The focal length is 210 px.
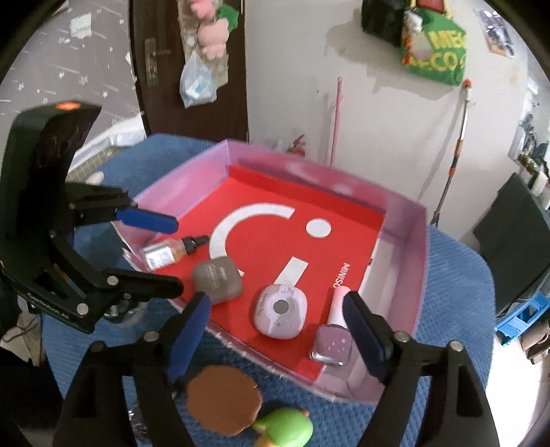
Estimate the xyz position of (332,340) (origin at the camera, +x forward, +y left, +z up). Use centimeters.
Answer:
(16.0, -4.9, -8.7)

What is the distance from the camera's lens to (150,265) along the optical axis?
0.20 metres

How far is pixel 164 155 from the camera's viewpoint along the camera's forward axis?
0.44 metres

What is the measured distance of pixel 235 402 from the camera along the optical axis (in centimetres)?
12.4

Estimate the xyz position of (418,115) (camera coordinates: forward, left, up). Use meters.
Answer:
(0.790, -0.767, 0.659)

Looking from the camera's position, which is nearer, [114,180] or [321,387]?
[321,387]

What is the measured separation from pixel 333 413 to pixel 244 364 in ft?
0.31

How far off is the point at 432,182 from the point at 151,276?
1395 mm

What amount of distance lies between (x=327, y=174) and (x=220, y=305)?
20.4 cm

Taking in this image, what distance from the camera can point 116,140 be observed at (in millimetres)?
607

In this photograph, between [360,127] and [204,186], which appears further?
[360,127]

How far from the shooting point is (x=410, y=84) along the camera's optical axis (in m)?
0.69

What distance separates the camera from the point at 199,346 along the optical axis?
0.573 feet

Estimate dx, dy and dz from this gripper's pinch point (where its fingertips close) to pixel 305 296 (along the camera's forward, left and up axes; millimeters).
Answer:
(62, -27, -18)

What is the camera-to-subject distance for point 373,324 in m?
0.08

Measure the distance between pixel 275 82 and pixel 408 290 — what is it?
1.42 metres

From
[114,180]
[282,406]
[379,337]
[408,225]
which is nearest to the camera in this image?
[379,337]

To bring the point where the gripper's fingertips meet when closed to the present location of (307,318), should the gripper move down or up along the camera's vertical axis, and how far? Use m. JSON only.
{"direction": "down", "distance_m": 0.041}

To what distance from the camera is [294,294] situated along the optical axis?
0.19 meters

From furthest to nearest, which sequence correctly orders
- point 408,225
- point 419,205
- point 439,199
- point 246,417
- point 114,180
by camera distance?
1. point 439,199
2. point 114,180
3. point 408,225
4. point 419,205
5. point 246,417

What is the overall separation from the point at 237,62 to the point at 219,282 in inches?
56.68

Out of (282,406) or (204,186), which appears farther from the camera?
(204,186)

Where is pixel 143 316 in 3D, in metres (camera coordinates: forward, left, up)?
(0.187, 0.146, -0.086)

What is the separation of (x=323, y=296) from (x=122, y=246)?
28.7 centimetres

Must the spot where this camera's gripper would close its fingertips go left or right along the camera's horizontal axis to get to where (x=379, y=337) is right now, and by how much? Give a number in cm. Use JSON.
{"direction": "right", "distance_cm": 4.0}

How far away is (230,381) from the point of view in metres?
0.14

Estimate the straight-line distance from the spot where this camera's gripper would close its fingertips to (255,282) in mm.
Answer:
96
